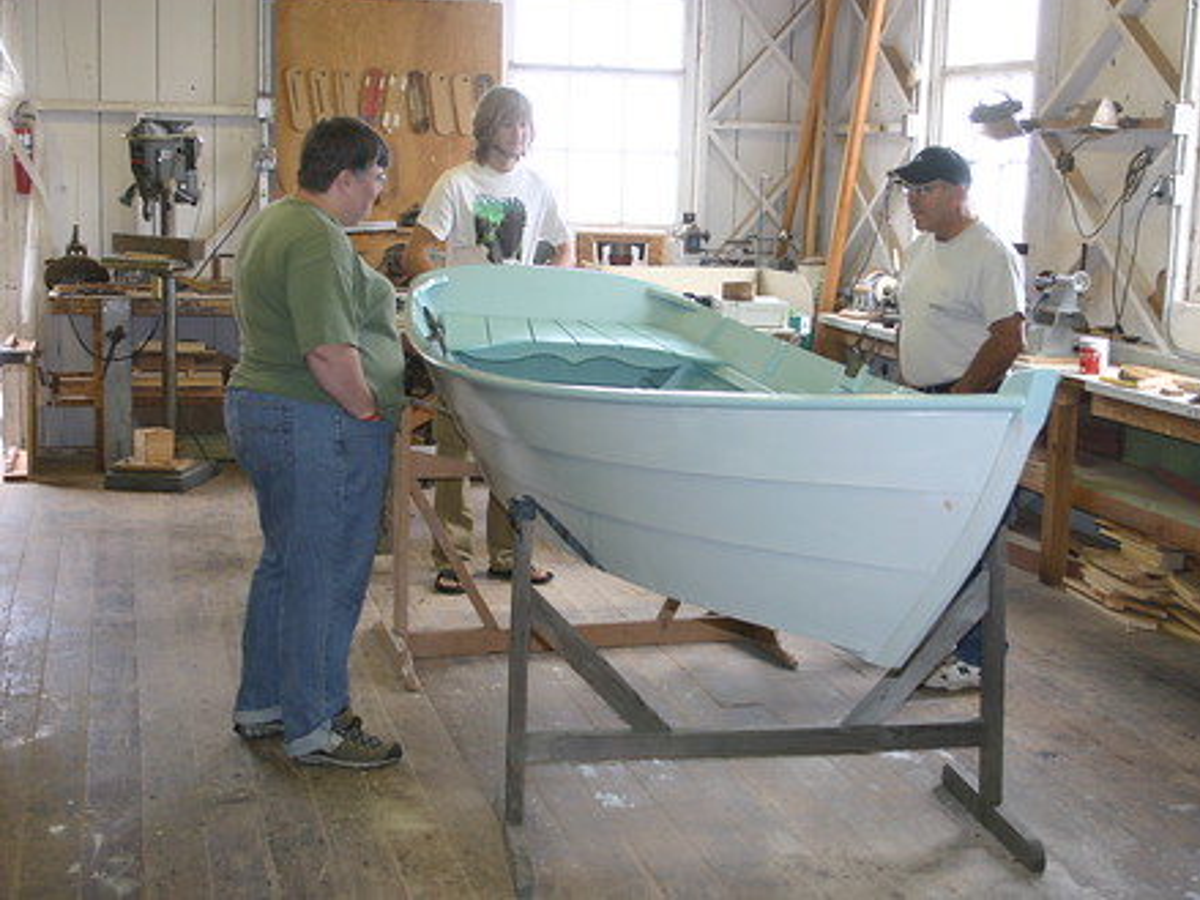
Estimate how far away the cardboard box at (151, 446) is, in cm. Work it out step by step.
Edges: (133, 446), (175, 446)
Actual size ≈ 20.1 cm
Size in the image = 175 - 133 = 42 px
Focal length ≈ 1480 px
Distance = focal length × actual size / size in the image = 1480 × 20.1 / 42 = 708.3 cm
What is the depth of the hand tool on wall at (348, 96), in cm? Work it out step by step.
Edges: (346, 71), (346, 115)
Actual size ≈ 24.5 cm
Size in the image = 115 - 71 = 44 px
Distance = focal length × actual size / size in the image = 1480 × 24.5 / 44 = 824.1 cm
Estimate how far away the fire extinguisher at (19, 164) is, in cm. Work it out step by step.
Edges: (21, 119), (22, 195)
Actual size ≈ 38.2 cm
Size in the image = √((22 - 21)² + (195 - 119)²) = 76 px
Distance = focal length × actual size / size in the image = 1480 × 38.2 / 76 = 743.9 cm
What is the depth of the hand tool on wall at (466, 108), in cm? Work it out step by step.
Edges: (462, 74), (469, 135)
Actual size ≈ 34.6 cm
Size in the image = √((469 - 462)² + (135 - 74)²) = 61 px
Distance = focal length × actual size / size in the image = 1480 × 34.6 / 61 = 839.5 cm
